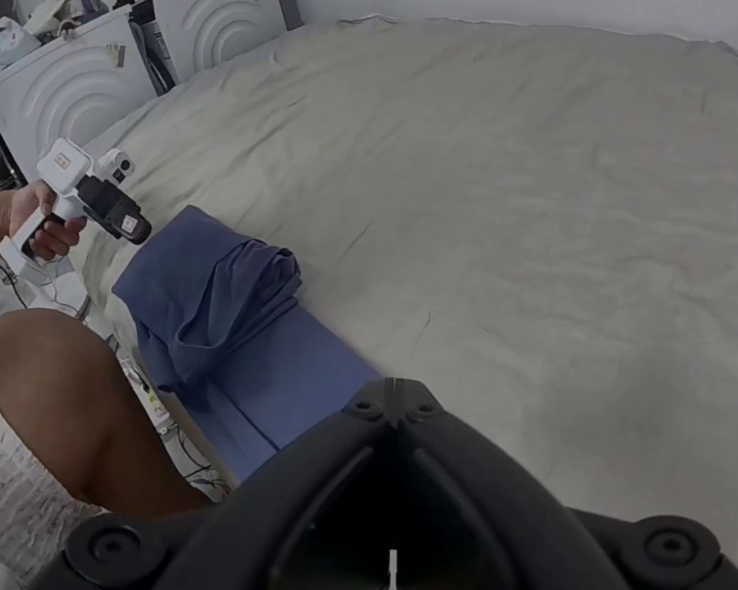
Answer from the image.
Query: Which of the surface at (261, 232) and the surface at (692, 385) is at the front, depth-wise?
Result: The surface at (692, 385)
Query: How far does the surface at (226, 174) lie from the point of view of this shot, in millimetres?
Result: Approx. 603 millimetres
Query: distance from camera to the surface at (69, 214), in millimetres?
Result: Approx. 447 millimetres
Query: Estimate the camera's range to the surface at (312, 62). Measure in millimetres.
Result: Approx. 911 millimetres
